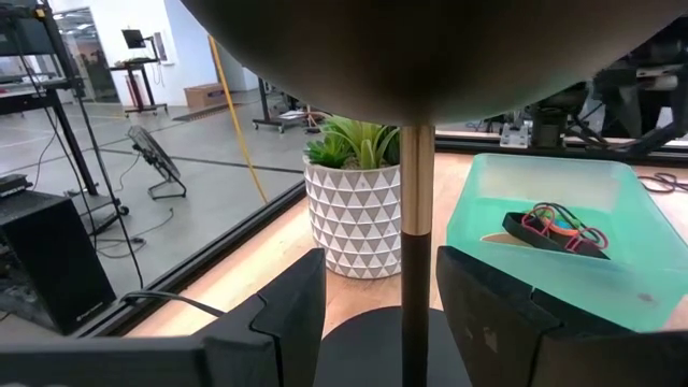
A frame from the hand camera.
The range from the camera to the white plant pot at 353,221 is 358 millimetres.
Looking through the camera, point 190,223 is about 2250 millimetres away.
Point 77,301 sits 1526 millimetres from the camera.
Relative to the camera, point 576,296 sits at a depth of 291 millimetres.
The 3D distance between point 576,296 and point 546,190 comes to 247 millimetres.
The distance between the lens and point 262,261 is 451 millimetres.
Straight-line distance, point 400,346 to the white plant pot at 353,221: 134 millimetres.
